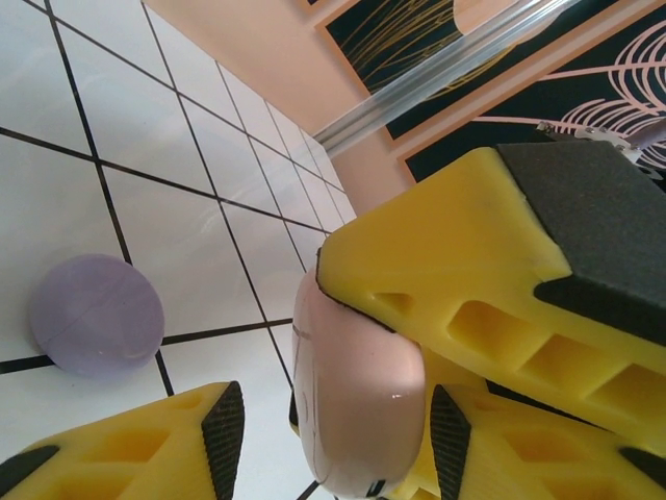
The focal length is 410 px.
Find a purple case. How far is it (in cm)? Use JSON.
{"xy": [96, 315], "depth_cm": 14.5}
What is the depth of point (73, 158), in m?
0.198
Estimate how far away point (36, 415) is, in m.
0.131
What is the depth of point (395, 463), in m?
0.071
